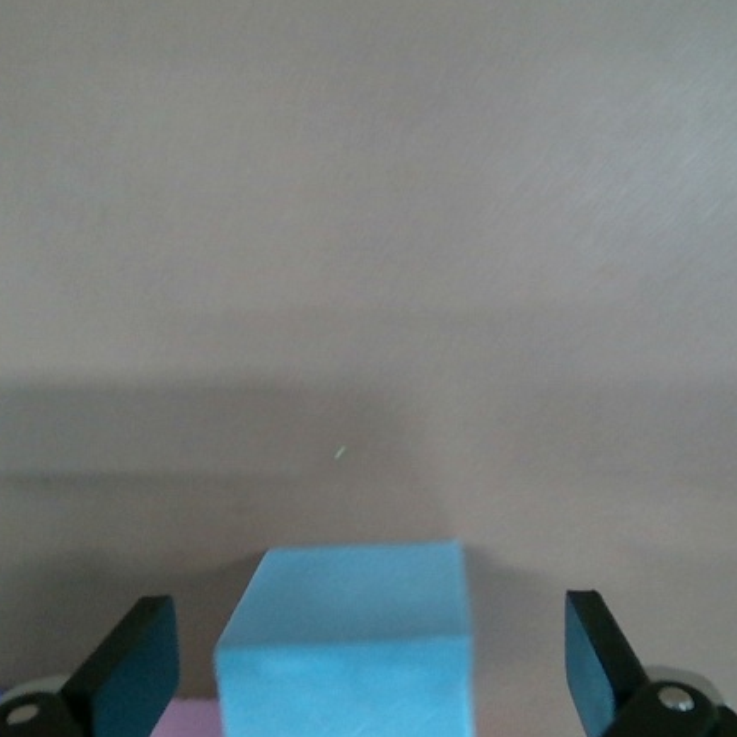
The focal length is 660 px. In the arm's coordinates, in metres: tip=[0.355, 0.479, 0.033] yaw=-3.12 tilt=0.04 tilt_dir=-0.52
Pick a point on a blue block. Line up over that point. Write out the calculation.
Blue block: pixel (348, 650)
Spot straight below the gripper: (371, 604)
Error right in the image ≈ -0.002 m
Error up in the image ≈ 0.003 m
Image right, in the arm's axes = (cos(yaw), sin(yaw)) = (cos(-3.12), sin(-3.12)) = (-1.000, -0.022)
Image up, in the arm's axes = (-sin(yaw), cos(yaw)) = (0.022, -1.000)
Move = error right * image right + error up * image up = -0.002 * (-1.000, -0.022) + 0.003 * (0.022, -1.000) = (0.002, -0.003) m
New position = tip + move = (0.355, 0.479) + (0.002, -0.003) = (0.357, 0.476) m
Length of the move = sqrt(0.002^2 + (-0.003)^2) = 0.004 m
Lined up already (within 0.02 m)? 0.004 < 0.02, so yes
